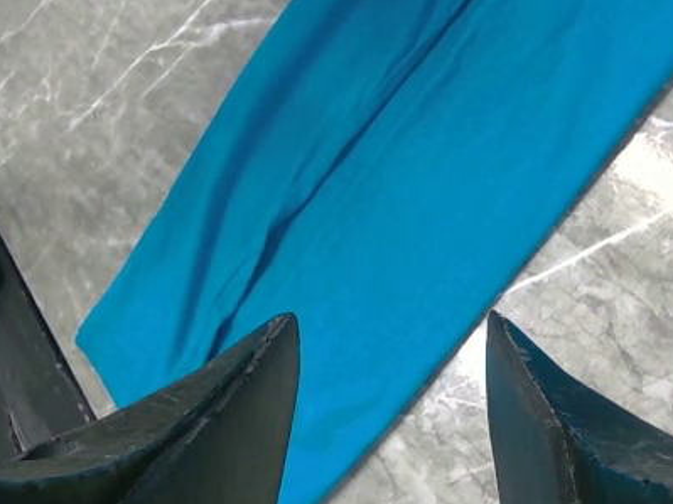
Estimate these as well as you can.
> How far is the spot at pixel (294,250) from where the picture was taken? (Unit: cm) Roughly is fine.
40
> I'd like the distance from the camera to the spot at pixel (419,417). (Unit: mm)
341
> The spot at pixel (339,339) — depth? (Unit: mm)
371
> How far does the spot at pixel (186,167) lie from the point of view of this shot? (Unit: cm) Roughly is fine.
45
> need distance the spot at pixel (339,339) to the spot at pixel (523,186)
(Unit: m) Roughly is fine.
0.13
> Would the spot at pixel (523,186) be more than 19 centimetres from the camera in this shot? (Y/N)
Y
